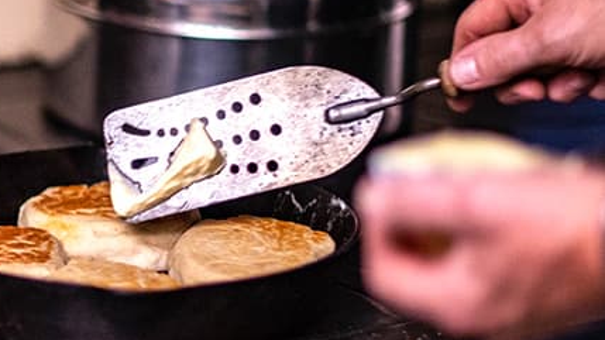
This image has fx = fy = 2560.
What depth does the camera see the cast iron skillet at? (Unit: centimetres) 125cm.
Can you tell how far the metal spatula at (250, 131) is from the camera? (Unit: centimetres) 135cm.
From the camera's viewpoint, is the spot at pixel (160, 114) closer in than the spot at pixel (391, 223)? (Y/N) N.
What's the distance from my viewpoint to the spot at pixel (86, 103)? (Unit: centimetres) 162cm.
